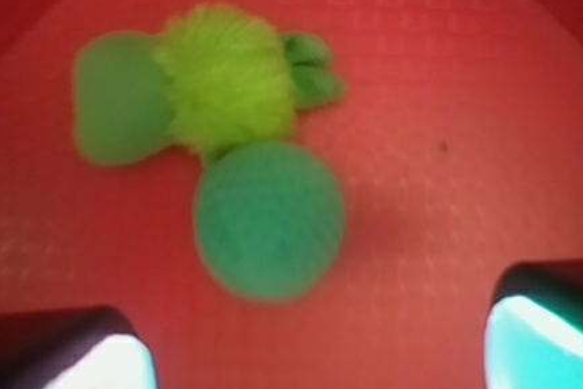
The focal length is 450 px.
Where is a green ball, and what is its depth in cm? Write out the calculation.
Location: (267, 202)
Edge pixels: (269, 142), (269, 300)
Apparent size = 300 - 142 = 158 px
Actual size ≈ 3.8 cm
Depth = focal length · actual size / apparent size = 450 · 3.8 / 158 = 10.8 cm
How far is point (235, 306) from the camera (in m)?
0.138
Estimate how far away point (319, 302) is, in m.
0.139
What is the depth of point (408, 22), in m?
0.146
